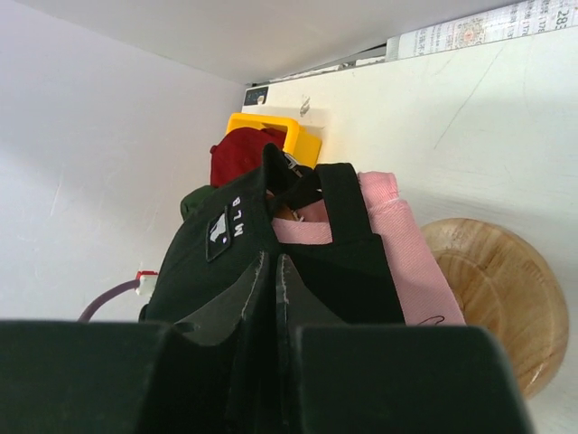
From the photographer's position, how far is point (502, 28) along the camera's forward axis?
1.057 feet

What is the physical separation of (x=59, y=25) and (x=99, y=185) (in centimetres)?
29.5

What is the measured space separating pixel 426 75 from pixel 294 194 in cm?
27.0

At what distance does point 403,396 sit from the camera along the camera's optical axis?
0.03 metres

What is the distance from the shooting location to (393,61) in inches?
16.44

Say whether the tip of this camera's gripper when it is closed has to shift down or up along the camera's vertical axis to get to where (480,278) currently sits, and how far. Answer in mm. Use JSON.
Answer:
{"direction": "down", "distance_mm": 27}

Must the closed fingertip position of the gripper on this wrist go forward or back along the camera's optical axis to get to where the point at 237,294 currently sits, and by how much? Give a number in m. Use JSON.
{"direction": "back", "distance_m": 0.051}

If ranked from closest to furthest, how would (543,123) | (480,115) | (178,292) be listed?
(178,292) → (543,123) → (480,115)

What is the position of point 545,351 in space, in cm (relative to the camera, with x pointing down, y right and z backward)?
(8.8, 17.4, -23.8)

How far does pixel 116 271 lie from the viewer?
784mm

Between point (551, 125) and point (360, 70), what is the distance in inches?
10.12

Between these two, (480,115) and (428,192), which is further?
(428,192)

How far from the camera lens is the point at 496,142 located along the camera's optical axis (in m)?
0.30

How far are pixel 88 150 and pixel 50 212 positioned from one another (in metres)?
0.14

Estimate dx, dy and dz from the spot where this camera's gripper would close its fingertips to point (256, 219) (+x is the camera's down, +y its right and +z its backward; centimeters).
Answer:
(-1.8, -1.0, -2.9)

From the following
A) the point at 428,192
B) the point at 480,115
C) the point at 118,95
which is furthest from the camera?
the point at 118,95

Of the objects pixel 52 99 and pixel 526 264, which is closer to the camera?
pixel 526 264

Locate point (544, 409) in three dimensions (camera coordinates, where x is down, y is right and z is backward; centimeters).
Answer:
(13.3, 18.2, -25.0)

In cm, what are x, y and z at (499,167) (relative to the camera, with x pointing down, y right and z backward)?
(-4.6, 17.8, -29.7)

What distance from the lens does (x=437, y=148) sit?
351 mm

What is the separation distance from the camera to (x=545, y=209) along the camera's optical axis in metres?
0.27

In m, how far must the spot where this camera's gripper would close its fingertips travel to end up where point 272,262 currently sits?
0.007

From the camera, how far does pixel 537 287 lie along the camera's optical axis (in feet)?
0.80

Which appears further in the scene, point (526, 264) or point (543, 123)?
point (543, 123)

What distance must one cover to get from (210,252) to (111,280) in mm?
704

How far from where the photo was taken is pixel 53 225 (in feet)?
2.31

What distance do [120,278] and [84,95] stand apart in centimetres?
39.0
